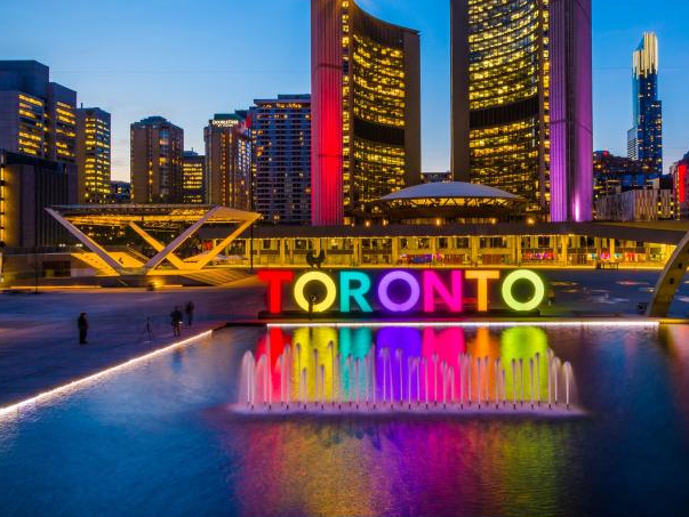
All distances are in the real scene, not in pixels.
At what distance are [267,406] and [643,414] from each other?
8.34 metres

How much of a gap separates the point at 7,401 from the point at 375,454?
9420mm

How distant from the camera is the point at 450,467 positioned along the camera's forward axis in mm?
10010

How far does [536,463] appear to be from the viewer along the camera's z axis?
10094 millimetres

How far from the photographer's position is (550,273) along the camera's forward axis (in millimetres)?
63275

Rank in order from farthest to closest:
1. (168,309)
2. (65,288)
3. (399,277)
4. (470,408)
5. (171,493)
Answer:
(65,288)
(168,309)
(399,277)
(470,408)
(171,493)

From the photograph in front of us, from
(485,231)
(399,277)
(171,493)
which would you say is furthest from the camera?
(485,231)

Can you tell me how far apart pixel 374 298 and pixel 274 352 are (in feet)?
27.6

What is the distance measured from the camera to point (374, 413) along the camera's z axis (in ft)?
44.1

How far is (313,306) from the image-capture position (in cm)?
2747

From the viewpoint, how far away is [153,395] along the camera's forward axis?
1520 centimetres

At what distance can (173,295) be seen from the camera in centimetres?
4342

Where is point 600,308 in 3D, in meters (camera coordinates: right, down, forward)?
(13.80, 2.68, 31.69)

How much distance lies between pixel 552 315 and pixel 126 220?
4731 centimetres

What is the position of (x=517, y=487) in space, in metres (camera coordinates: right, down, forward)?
(2.61, 3.45, 9.09)

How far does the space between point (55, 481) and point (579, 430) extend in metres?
9.52

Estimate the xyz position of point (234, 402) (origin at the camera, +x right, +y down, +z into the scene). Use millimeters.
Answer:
(-2629, 3442, 14462)

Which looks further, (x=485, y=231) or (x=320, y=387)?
(x=485, y=231)

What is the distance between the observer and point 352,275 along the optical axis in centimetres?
2638

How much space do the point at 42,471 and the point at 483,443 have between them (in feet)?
25.2

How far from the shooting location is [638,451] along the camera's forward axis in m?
10.6

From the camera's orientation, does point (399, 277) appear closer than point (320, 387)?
No
